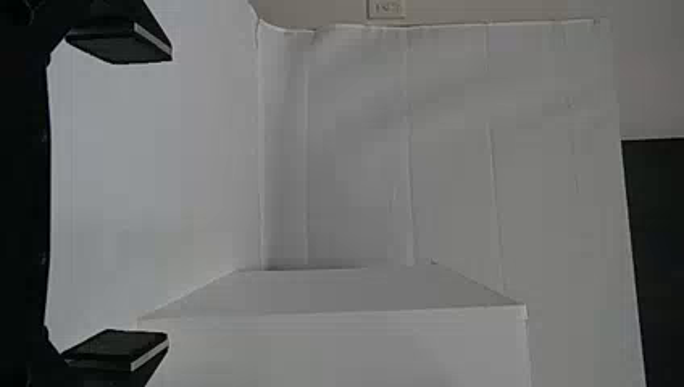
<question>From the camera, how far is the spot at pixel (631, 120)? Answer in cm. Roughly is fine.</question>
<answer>approx. 108 centimetres</answer>
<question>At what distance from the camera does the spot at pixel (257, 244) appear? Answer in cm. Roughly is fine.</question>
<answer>approx. 85 centimetres</answer>
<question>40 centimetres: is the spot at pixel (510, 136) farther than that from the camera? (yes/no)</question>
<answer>yes</answer>
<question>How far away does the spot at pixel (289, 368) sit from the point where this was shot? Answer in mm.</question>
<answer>approx. 356 millimetres</answer>
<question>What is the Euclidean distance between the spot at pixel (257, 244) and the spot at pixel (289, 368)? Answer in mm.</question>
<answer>approx. 520 millimetres</answer>
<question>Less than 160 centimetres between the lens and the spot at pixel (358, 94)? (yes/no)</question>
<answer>yes</answer>
